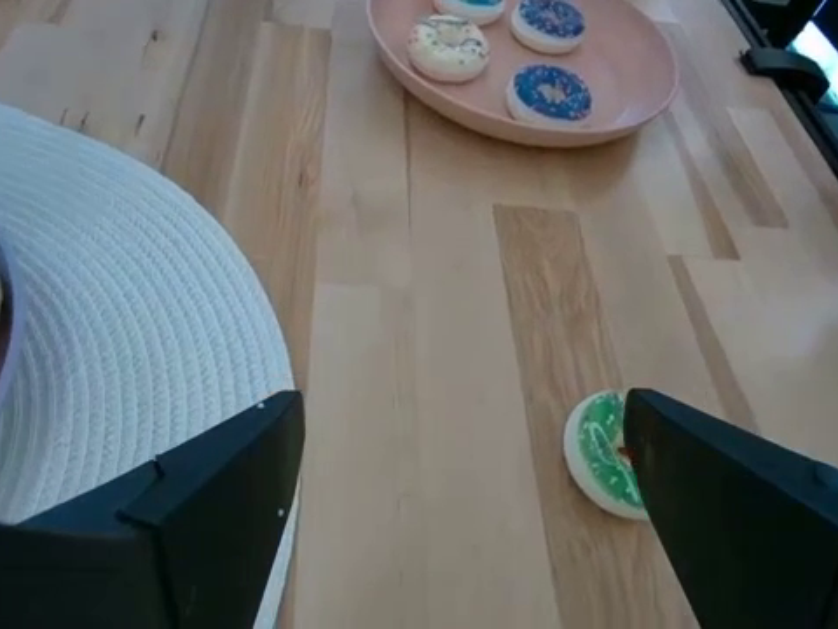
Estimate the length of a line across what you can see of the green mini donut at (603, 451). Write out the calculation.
Physical span ≈ 4.1 cm
Opposite edges: (588, 397), (611, 512)
Span in pixels = √((611 - 588)² + (512 - 397)²) = 117 px
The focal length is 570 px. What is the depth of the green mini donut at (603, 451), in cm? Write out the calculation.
Distance = focal length × physical span / span in pixels = 570 × 4.1 / 117 = 20.0 cm
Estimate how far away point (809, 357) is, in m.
0.27
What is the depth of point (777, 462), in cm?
7.3
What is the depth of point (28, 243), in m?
0.23
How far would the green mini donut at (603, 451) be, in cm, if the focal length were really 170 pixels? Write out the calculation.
Distance = focal length × physical span / span in pixels = 170 × 4.1 / 117 = 6.0 cm
